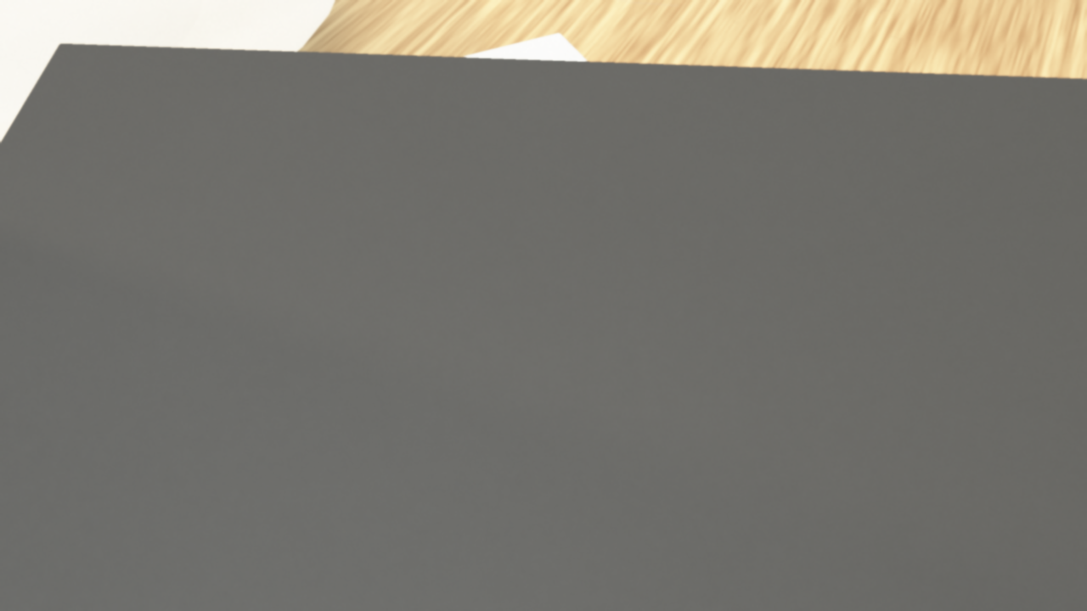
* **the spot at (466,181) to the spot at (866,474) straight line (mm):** 68
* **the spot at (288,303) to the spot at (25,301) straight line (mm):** 32
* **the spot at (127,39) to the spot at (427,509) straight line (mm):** 262
